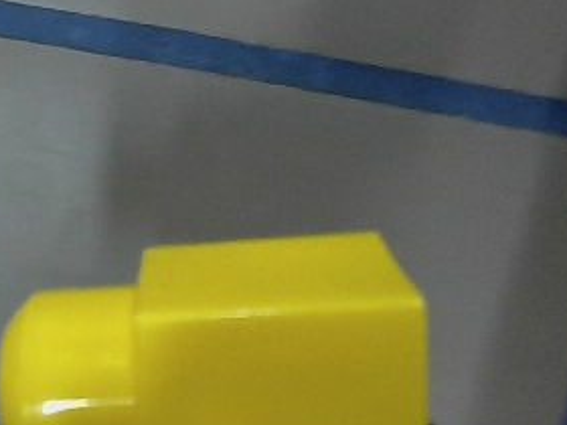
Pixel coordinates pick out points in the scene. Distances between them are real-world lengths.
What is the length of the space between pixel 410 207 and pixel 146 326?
152 millimetres

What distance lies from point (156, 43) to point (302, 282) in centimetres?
13.1

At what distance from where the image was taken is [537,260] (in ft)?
0.944

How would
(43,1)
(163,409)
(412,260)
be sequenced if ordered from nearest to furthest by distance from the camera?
(163,409)
(43,1)
(412,260)

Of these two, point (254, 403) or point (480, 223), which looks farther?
point (480, 223)

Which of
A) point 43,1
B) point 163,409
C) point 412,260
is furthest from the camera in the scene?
point 412,260

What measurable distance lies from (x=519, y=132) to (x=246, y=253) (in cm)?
14.7

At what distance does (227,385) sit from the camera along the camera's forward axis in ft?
0.462

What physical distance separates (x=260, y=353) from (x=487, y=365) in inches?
6.44

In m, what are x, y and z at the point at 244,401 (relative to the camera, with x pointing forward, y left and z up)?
(0.141, 0.006, -0.028)

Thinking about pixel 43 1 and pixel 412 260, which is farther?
pixel 412 260

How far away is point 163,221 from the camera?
26.8 centimetres

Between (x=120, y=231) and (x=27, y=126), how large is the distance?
40 millimetres

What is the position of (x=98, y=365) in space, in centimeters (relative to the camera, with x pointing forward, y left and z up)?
(15.0, 3.0, -2.4)

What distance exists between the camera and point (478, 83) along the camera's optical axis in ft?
0.912

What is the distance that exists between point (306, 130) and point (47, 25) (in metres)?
0.080

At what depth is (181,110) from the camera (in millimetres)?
265

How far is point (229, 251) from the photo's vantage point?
0.161 metres

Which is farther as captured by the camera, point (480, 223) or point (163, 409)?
point (480, 223)

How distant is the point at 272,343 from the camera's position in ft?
0.461

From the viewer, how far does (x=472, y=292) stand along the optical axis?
287 millimetres

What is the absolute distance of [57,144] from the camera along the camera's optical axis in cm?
26.1

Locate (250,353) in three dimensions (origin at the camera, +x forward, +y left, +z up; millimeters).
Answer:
(140, 5, -20)
